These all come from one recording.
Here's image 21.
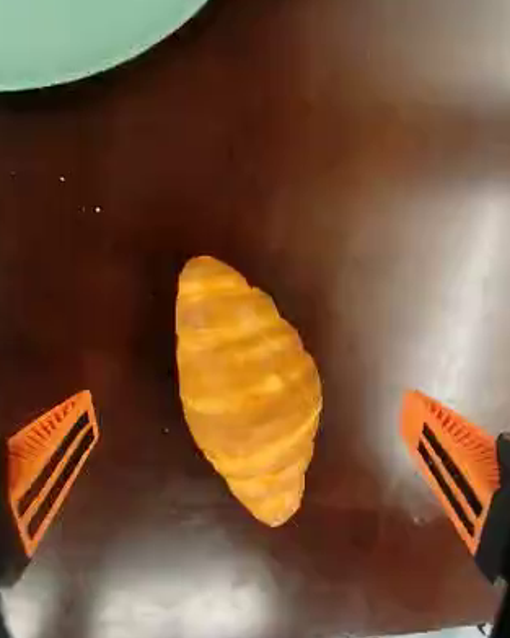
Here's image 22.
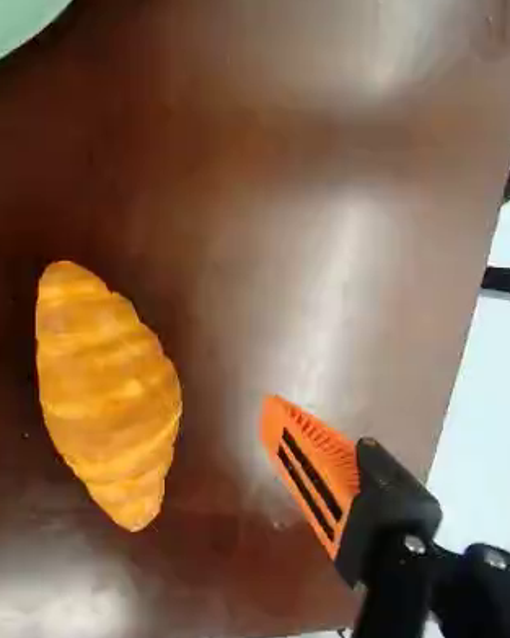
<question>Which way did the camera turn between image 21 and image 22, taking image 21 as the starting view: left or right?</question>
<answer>right</answer>
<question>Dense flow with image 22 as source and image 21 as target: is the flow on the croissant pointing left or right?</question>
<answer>right</answer>
